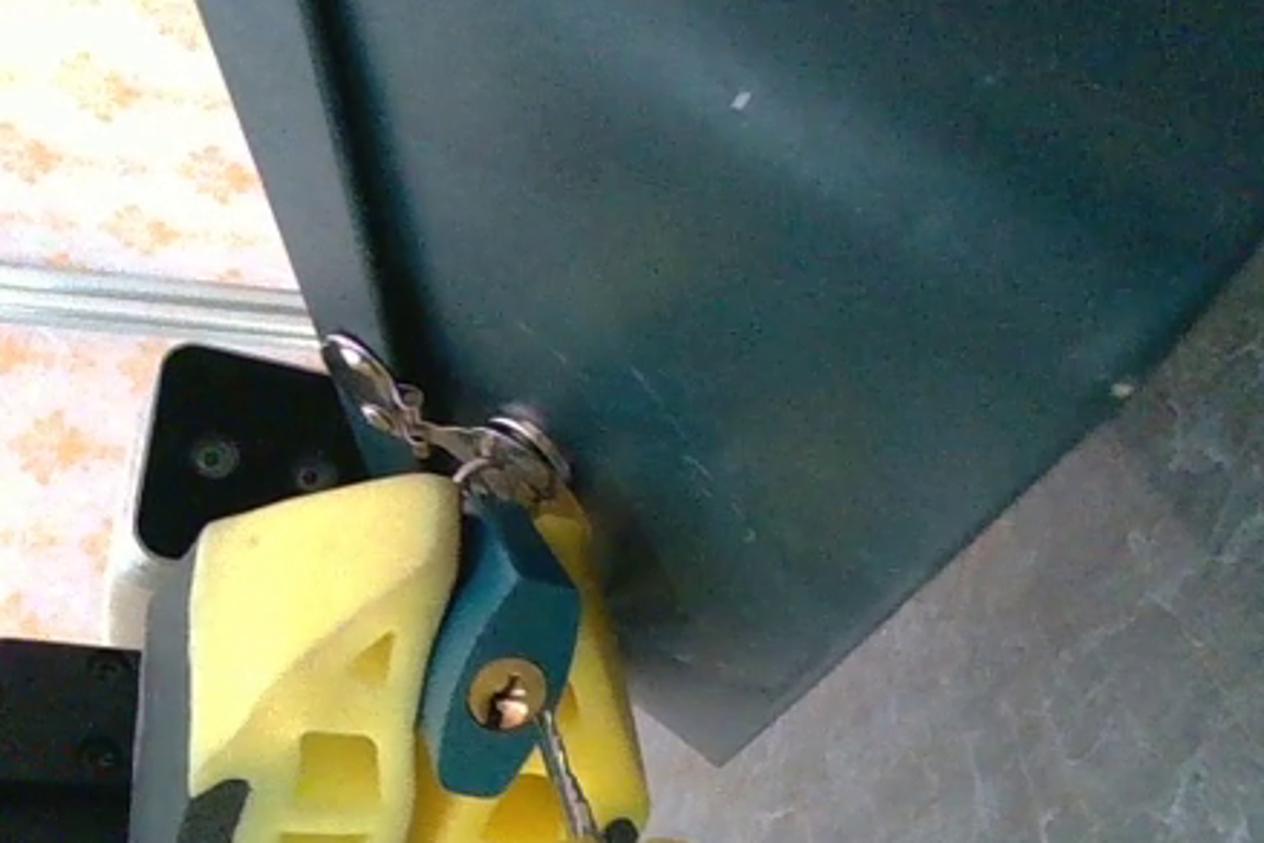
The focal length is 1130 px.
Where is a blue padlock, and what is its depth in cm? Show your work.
Location: (503, 645)
Edge pixels: (467, 792), (534, 526)
Span in pixels = √((534 - 467)² + (792 - 526)²) = 274 px
Physical span ≈ 2.8 cm
Depth = focal length × physical span / span in pixels = 1130 × 2.8 / 274 = 11.5 cm
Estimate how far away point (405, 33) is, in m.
0.08
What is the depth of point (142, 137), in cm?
71.2
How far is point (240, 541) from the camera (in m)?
0.13
